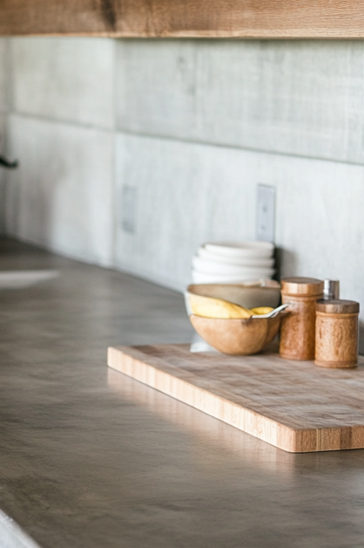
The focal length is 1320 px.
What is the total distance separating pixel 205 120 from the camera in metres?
2.53

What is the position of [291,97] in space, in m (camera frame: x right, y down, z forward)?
(0.18, -0.29, 2.21)

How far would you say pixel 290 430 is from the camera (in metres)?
1.47

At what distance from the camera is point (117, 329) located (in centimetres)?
223

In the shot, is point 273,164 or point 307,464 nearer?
point 307,464

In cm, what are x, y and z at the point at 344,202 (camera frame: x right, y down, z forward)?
(25, -11, 206)

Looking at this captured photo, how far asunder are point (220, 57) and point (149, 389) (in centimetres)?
88

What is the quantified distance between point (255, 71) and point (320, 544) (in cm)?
130

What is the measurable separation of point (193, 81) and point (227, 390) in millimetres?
1053

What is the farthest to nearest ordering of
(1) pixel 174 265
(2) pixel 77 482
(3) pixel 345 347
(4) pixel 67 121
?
(4) pixel 67 121, (1) pixel 174 265, (3) pixel 345 347, (2) pixel 77 482

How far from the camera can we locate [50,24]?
2307 mm

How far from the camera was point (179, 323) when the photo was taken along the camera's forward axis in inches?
89.8

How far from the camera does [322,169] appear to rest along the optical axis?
2.11 m

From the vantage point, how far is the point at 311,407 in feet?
5.16

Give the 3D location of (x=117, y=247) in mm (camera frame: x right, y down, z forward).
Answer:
(-144, -60, 2975)

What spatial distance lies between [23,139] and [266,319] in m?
1.84

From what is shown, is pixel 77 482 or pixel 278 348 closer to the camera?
pixel 77 482

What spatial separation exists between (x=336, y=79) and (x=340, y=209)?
0.66 ft

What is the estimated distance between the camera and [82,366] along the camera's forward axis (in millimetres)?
1929

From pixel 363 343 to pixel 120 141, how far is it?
1.12m

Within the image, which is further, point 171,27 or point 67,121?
point 67,121

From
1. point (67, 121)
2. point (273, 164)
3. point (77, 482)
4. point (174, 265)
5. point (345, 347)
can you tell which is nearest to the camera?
point (77, 482)

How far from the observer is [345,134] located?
6.71ft
